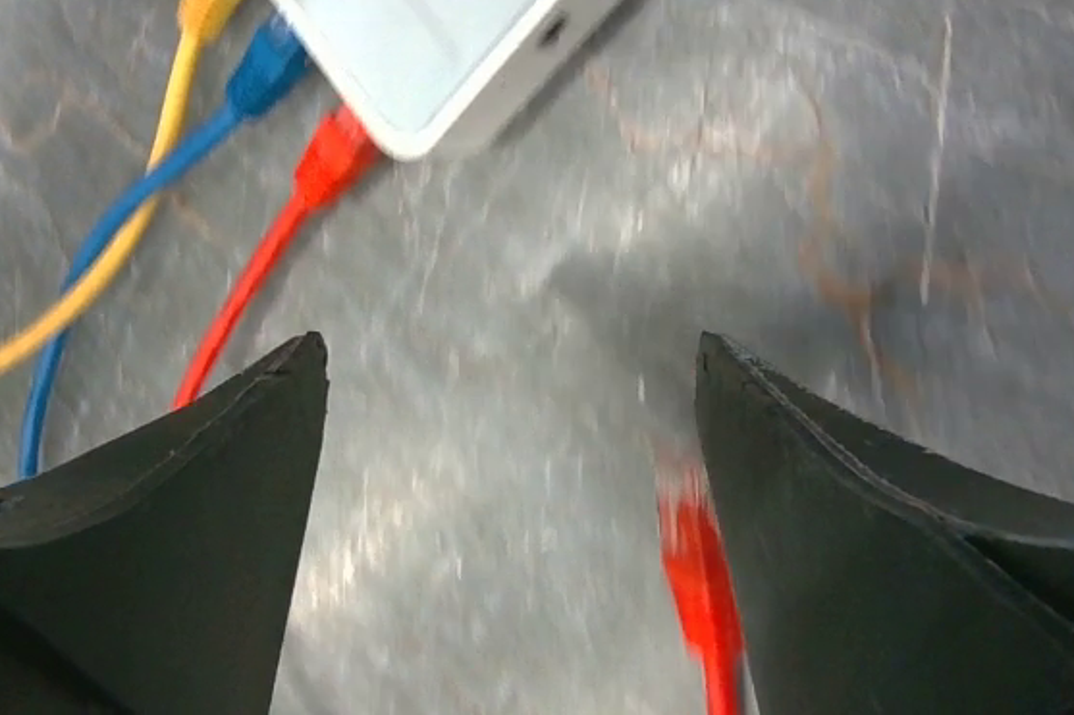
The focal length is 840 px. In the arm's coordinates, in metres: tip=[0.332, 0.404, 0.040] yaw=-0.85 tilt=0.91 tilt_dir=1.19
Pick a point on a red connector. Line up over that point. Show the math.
Red connector: at (342, 155)
Going straight down, the gripper lands at: (588, 322)
Offset right in the image ≈ -0.054 m
Offset up in the image ≈ 0.035 m
Image right, in the arm's axes = (cos(yaw), sin(yaw)) = (cos(-0.85), sin(-0.85)) = (0.660, -0.751)
Image up, in the arm's axes = (-sin(yaw), cos(yaw)) = (0.751, 0.660)
Move = offset right * image right + offset up * image up = -0.054 * (0.660, -0.751) + 0.035 * (0.751, 0.660) = (-0.009, 0.064) m
Target = tip + move = (0.332, 0.404) + (-0.009, 0.064) = (0.323, 0.468) m
Distance to move = sqrt((-0.009)^2 + 0.064^2) = 0.065 m
Lined up already (within 0.02 m)? 0.065 >= 0.02, so no
